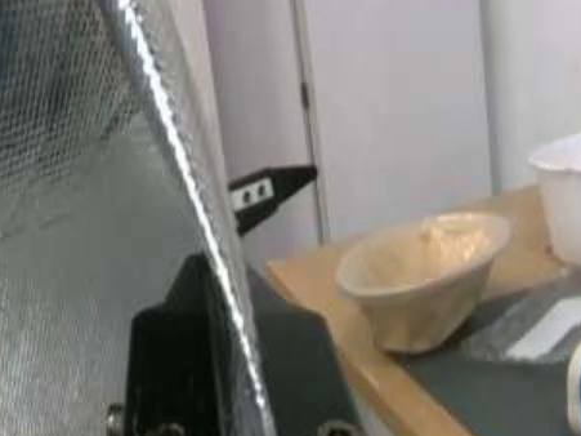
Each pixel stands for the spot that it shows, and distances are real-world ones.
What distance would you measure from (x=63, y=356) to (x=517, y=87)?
135.4cm

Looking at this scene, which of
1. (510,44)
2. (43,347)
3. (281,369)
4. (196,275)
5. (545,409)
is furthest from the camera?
(510,44)

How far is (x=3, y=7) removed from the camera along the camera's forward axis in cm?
13.8

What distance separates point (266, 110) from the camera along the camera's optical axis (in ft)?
4.54

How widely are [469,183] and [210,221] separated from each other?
1.40m

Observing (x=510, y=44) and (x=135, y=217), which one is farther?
(x=510, y=44)

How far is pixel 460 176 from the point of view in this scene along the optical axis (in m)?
1.45

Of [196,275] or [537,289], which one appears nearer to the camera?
[196,275]

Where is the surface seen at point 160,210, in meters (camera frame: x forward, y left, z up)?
(0.163, 0.034, 0.001)

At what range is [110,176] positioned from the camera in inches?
6.31

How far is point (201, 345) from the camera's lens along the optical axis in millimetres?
112

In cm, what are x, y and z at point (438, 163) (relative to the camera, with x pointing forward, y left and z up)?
(142.5, -30.4, 8.2)

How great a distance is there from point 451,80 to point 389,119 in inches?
5.65

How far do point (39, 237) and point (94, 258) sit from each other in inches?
0.61

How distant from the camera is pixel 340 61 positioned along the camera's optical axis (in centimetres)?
132.3

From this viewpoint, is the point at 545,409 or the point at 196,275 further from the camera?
the point at 545,409

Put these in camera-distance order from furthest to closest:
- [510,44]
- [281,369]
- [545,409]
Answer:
[510,44]
[545,409]
[281,369]

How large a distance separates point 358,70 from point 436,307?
812mm

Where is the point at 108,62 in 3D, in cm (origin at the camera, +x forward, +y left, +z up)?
(15.0, 4.4, 2.8)

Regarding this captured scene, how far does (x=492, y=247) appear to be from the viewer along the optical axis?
0.60 meters

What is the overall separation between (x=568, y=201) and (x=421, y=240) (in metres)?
0.14

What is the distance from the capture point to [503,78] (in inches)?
56.74

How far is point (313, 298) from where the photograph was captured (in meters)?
0.79
